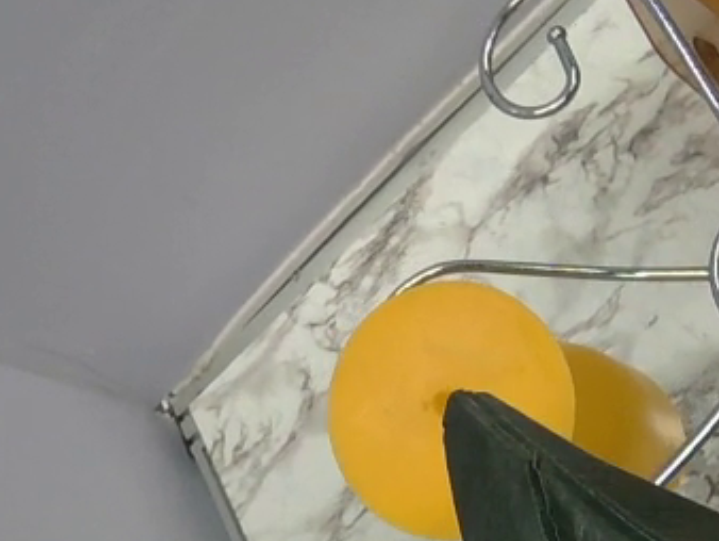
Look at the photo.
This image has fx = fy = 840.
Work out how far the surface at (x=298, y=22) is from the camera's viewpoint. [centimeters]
62.5 cm

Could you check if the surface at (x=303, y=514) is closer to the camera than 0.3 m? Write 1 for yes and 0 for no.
0

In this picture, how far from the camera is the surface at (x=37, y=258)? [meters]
0.644 m

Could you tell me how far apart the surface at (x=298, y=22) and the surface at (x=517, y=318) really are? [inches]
17.4 in

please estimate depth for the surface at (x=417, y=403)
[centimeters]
25.0 cm

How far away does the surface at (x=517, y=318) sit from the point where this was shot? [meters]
0.238 m

